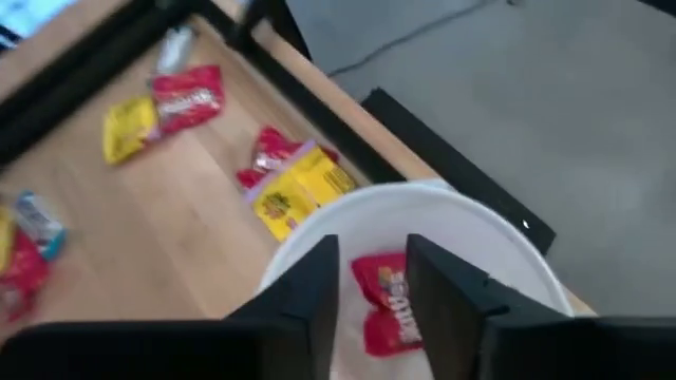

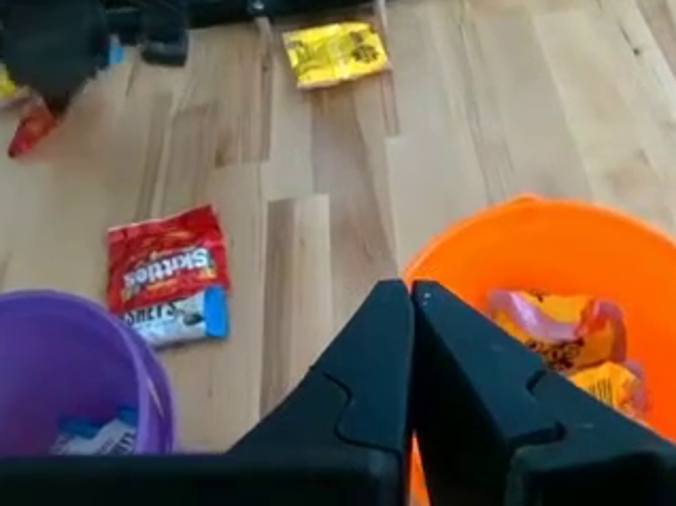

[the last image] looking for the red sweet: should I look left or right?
left
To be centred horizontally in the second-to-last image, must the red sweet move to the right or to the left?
right
